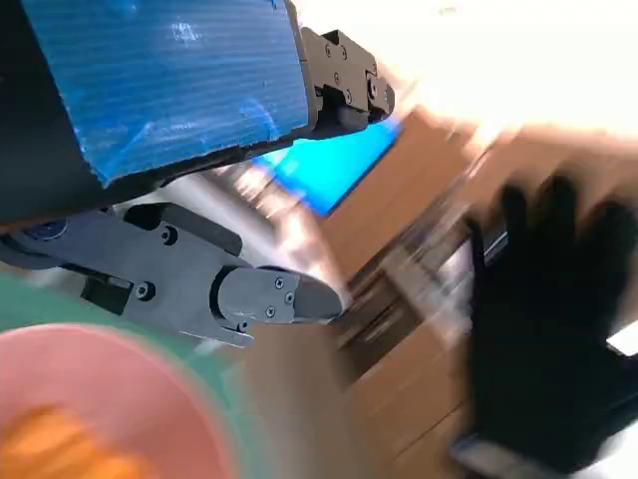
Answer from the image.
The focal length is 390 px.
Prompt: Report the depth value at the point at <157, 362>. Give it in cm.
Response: 31.5 centimetres

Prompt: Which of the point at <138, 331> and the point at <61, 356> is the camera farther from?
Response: the point at <138, 331>

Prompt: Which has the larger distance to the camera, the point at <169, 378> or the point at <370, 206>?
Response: the point at <370, 206>

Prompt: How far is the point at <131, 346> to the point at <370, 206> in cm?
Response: 312.3 centimetres

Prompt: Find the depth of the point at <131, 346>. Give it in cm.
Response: 30.7 centimetres

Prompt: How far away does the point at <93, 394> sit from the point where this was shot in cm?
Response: 29.7 centimetres

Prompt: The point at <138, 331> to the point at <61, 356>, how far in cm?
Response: 20.7 centimetres

